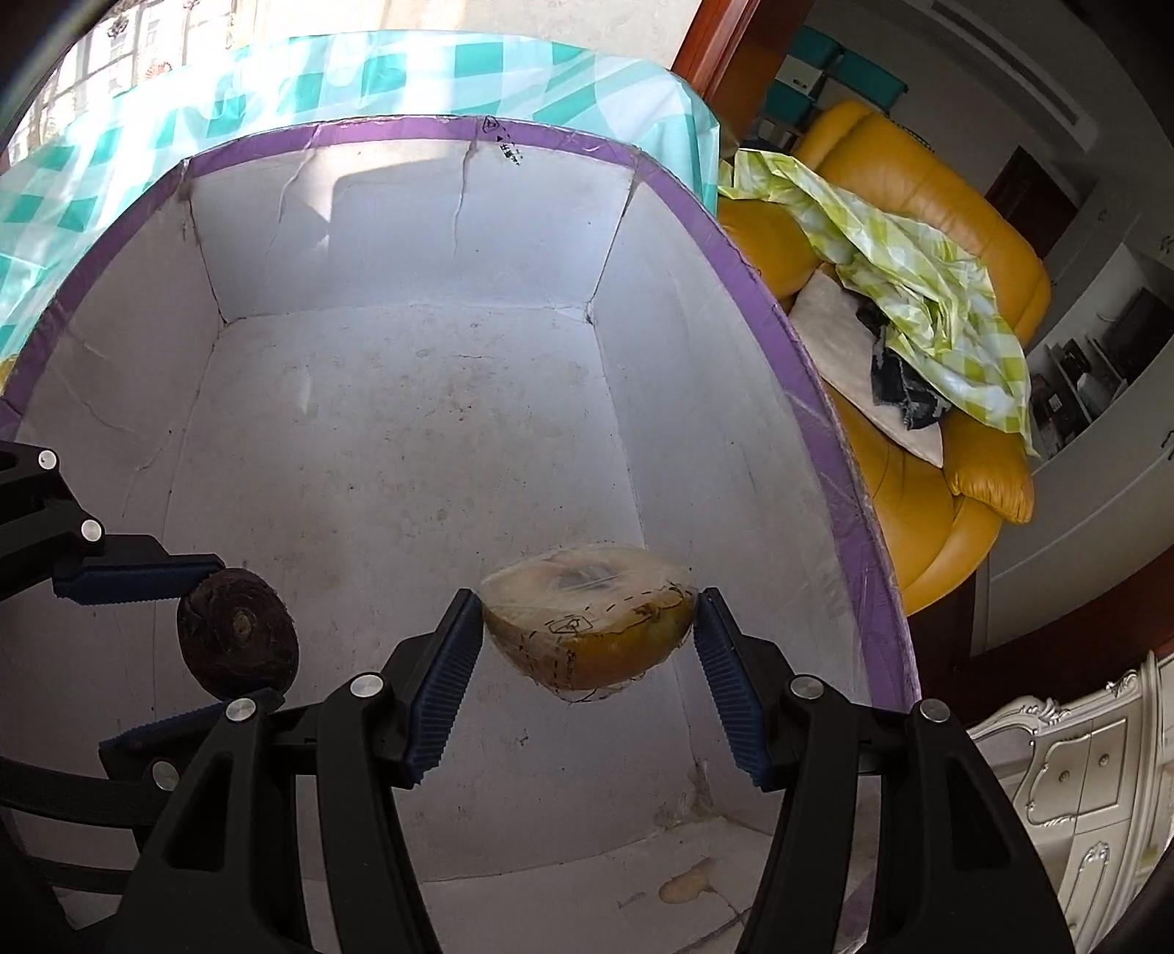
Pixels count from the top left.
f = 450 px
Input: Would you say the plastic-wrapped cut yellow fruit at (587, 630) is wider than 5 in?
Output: nope
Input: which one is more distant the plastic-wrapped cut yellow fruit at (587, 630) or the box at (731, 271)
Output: the box
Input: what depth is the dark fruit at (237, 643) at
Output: about 9 cm
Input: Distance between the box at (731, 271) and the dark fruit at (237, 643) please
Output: about 21 cm
